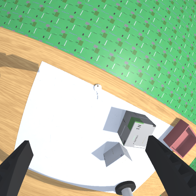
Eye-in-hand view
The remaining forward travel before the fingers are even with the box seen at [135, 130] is 16 cm.
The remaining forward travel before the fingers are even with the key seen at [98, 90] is 23 cm.
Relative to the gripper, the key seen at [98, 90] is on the right.
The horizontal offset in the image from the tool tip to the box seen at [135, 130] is 12 cm to the right.
